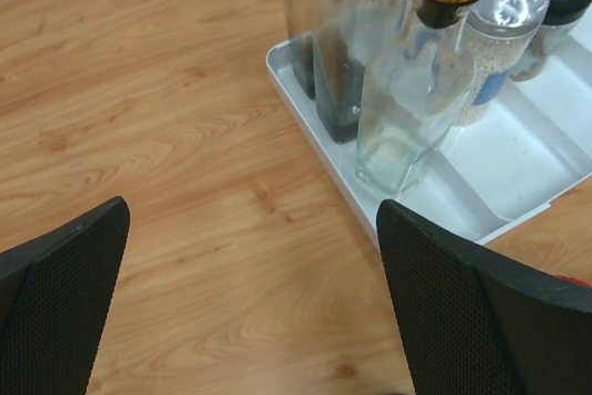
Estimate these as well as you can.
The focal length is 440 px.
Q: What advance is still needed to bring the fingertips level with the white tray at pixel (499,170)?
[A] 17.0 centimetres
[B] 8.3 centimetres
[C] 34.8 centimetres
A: [A] 17.0 centimetres
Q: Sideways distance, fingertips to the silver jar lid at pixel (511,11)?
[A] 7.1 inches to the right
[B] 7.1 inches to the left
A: [A] 7.1 inches to the right
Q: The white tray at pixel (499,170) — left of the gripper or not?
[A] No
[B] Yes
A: [A] No
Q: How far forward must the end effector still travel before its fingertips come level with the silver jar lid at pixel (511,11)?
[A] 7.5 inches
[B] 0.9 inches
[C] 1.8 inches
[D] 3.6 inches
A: [A] 7.5 inches
